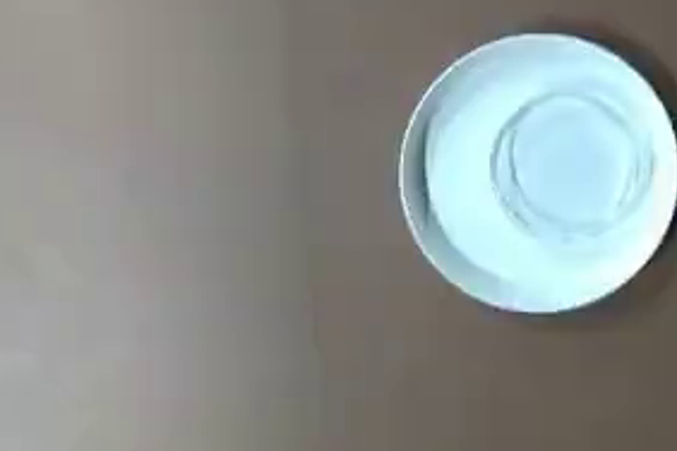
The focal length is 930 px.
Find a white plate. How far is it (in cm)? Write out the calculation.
Location: (538, 164)
Edge pixels: (538, 34), (538, 313)
Size in pixels = 313 - 34 = 279 px
True size ≈ 18.5 cm
Depth = focal length · true size / size in pixels = 930 · 18.5 / 279 = 61.7 cm
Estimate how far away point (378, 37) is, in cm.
61.7
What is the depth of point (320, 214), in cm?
63.3
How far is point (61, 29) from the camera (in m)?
0.621
